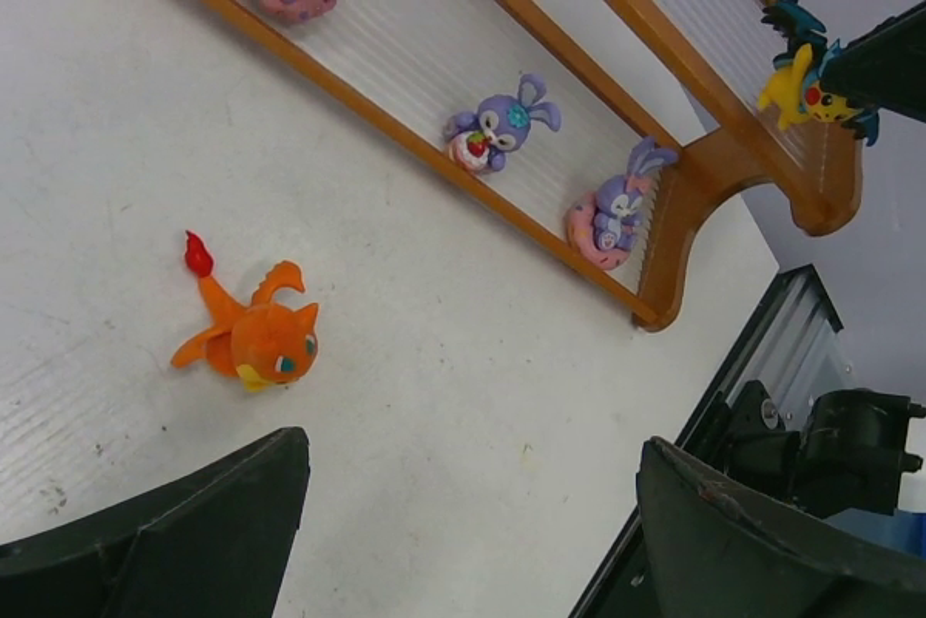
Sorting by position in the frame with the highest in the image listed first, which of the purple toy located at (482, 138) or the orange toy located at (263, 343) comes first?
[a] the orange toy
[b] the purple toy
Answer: [b]
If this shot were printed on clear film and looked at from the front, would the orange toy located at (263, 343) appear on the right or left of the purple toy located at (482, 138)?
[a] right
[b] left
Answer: [b]
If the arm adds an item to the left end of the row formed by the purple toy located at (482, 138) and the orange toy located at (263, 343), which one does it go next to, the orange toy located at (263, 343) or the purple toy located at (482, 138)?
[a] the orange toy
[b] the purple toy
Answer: [a]
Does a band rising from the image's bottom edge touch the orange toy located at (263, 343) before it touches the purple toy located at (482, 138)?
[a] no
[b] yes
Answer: [b]
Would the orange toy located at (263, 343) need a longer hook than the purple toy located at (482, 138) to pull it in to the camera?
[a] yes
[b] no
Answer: [b]
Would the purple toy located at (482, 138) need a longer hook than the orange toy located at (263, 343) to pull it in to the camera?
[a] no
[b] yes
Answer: [b]
